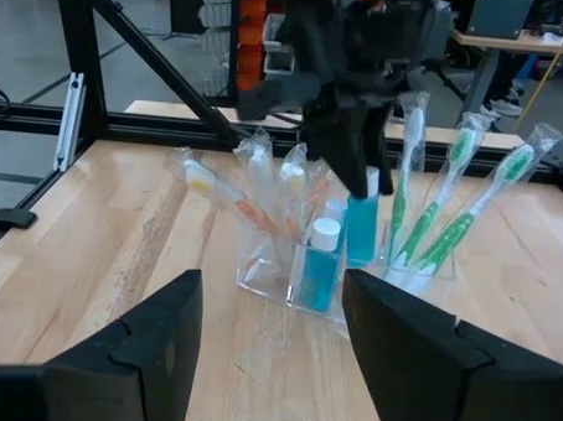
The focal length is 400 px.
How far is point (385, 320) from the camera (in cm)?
8.2
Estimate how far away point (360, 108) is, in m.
0.292
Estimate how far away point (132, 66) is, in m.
3.249
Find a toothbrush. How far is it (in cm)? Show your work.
Pixel: (517, 164)
Opposite edges: (418, 273), (531, 148)
Size in pixels = √((531 - 418)² + (273 - 148)²) = 169 px
True size ≈ 13.1 cm
Distance from the camera = focal length × true size / size in pixels = 400 × 13.1 / 169 = 31.0 cm
